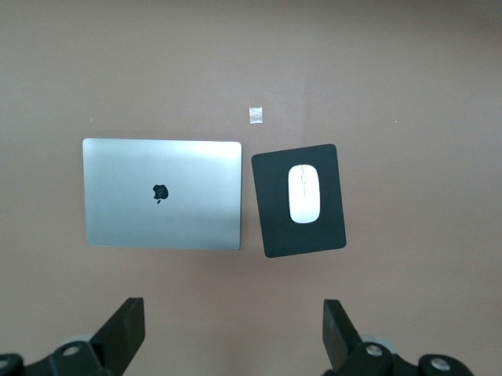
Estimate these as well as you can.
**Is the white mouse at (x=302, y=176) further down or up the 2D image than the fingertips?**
up

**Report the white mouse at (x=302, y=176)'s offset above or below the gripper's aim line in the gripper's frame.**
up 0.053 m

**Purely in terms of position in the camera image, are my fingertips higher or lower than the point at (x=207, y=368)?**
higher

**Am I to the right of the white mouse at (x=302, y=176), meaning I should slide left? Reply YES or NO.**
NO

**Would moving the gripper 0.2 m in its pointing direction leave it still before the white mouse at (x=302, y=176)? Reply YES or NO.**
YES

